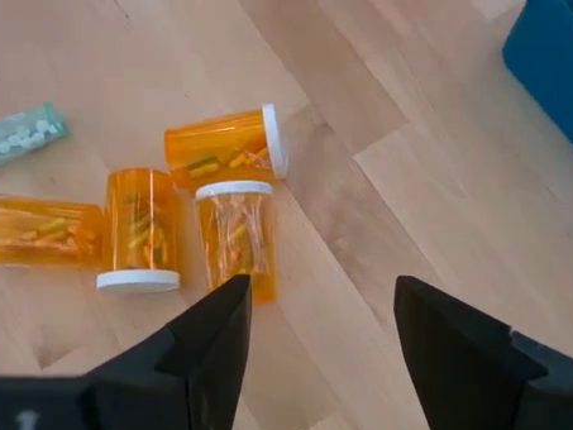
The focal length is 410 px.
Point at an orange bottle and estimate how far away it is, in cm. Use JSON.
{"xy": [223, 149], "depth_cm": 23.6}
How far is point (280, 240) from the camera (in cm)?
25.9
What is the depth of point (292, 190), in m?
0.265
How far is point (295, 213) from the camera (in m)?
0.262
